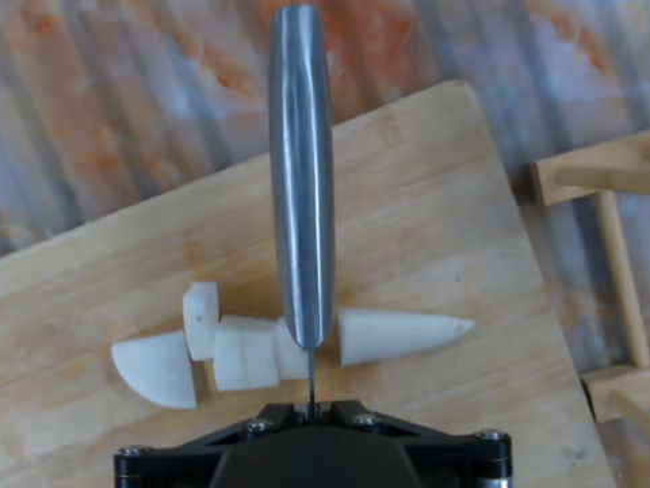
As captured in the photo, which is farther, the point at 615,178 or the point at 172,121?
the point at 172,121

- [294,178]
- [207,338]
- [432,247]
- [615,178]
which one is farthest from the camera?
[432,247]

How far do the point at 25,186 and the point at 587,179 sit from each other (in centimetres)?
26.8

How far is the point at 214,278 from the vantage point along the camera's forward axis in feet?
0.98

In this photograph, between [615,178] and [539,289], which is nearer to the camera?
[615,178]

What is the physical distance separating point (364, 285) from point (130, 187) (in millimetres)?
128

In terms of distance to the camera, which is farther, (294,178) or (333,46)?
(333,46)

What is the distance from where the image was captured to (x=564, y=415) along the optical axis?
30.7 cm

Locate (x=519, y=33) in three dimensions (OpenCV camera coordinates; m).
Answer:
(0.094, -0.102, 0.301)

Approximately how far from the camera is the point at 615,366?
321mm

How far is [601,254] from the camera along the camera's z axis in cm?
31.4

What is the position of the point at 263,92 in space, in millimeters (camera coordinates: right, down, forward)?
(-31, -75, 304)

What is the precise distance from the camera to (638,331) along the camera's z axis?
1.017 ft

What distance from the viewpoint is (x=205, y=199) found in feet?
0.97

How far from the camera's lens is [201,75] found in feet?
0.99

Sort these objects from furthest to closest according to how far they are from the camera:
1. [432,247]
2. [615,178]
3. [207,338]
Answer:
[432,247] > [207,338] > [615,178]

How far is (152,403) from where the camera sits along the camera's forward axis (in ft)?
1.01

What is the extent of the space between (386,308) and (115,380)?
0.460 ft

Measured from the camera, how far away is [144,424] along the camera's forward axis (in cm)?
30.8

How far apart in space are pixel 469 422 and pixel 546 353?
0.05 metres

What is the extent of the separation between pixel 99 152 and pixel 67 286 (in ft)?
0.23

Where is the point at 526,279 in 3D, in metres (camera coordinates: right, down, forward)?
(0.098, 0.017, 0.299)

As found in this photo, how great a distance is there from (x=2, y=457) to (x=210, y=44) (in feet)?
0.77
